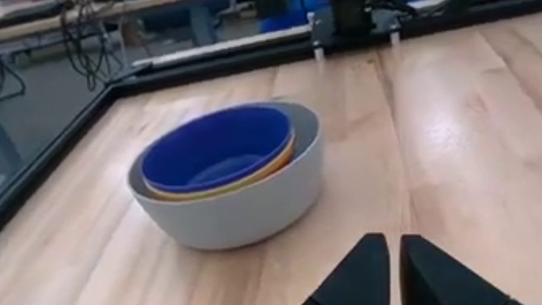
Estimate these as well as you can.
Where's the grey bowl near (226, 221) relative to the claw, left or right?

Left.

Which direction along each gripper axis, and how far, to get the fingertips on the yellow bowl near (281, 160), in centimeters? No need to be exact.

6 centimeters left; 7 centimeters down; 27 centimeters forward.

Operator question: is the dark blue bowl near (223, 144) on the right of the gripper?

No.

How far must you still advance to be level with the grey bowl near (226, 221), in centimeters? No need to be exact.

25 centimeters.

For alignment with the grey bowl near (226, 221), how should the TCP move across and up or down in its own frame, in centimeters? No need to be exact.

10 centimeters left; 11 centimeters down.

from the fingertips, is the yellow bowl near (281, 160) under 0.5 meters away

Yes.

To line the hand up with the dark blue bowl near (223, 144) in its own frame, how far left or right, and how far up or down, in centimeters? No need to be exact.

12 centimeters left; 8 centimeters down.

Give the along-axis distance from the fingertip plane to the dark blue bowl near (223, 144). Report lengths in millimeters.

346 millimeters.

